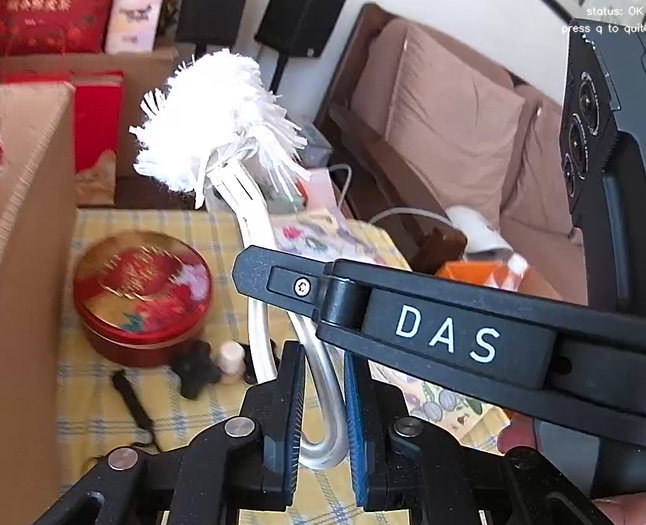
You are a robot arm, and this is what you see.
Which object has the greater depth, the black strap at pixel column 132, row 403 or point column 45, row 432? the black strap at pixel column 132, row 403
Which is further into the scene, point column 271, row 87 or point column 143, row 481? point column 271, row 87
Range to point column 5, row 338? 122 millimetres
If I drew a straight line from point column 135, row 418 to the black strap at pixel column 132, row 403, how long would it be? 12 millimetres
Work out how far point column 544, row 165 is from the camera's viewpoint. 1307 millimetres
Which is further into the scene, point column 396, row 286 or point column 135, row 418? point column 135, row 418
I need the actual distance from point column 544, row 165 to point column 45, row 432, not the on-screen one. 1629 millimetres
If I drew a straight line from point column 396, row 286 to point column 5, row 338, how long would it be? 165 millimetres
